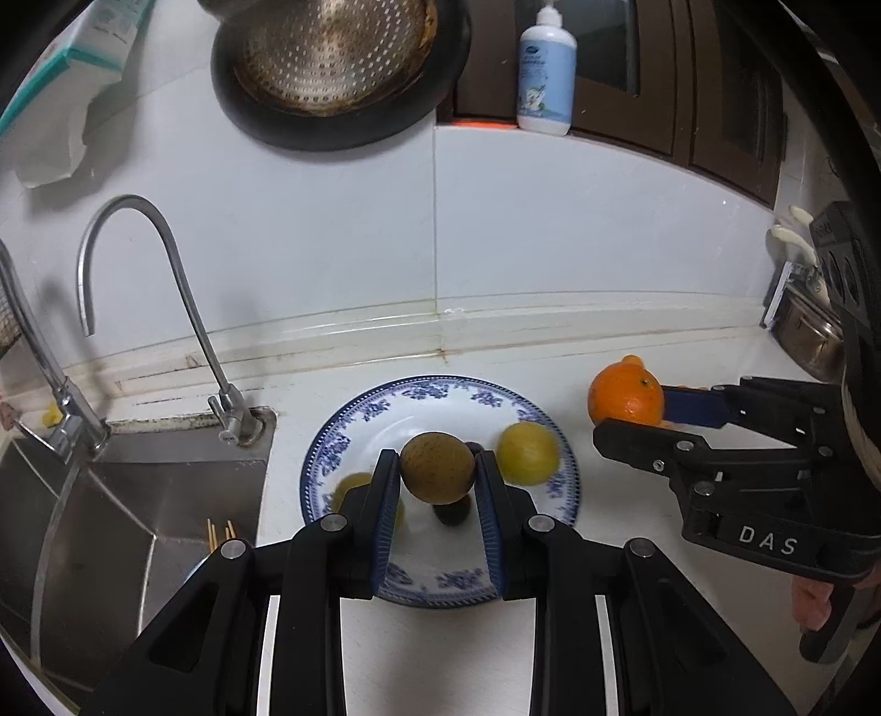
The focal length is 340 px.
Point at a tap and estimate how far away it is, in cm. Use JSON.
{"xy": [240, 428], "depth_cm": 28.1}
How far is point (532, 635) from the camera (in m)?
0.161
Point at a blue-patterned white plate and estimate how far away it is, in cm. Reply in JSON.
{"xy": [439, 563], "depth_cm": 20.3}
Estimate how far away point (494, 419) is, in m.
0.302
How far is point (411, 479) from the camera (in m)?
0.112
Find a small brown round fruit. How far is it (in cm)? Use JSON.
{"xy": [435, 461], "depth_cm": 10.9}
